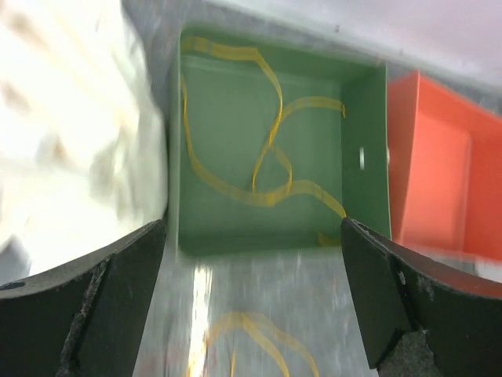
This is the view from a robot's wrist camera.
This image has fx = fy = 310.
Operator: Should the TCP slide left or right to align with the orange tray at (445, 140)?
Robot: Right
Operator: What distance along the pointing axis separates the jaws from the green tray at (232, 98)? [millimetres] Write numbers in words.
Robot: One hundred seventy-seven millimetres
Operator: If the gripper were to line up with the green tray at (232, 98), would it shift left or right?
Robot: Left
